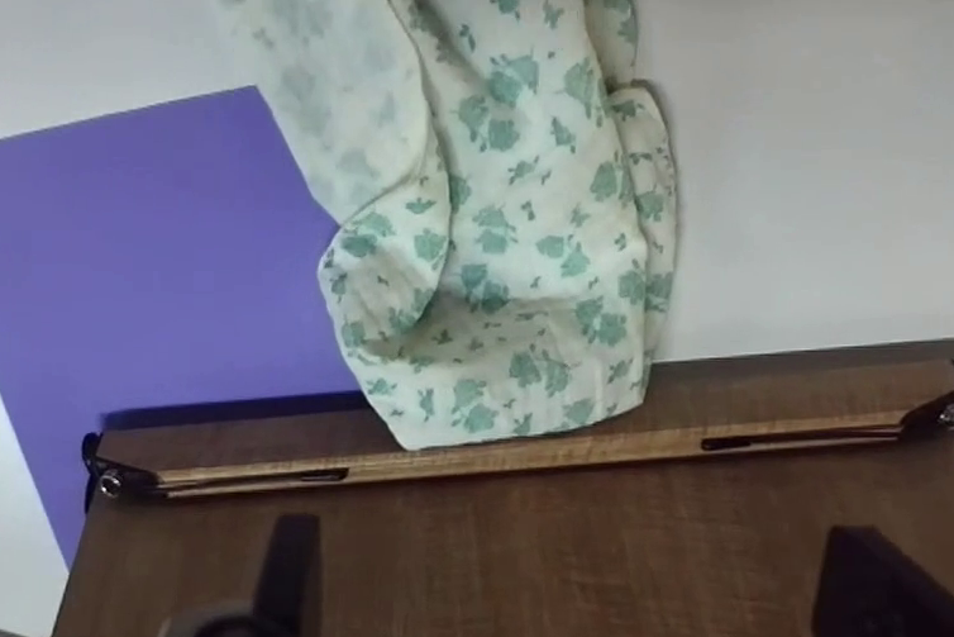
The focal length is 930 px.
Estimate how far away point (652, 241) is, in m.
0.396
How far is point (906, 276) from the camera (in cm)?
41.4
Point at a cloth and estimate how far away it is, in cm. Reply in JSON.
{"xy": [472, 124], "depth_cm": 36.3}
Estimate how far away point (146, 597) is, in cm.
38.7
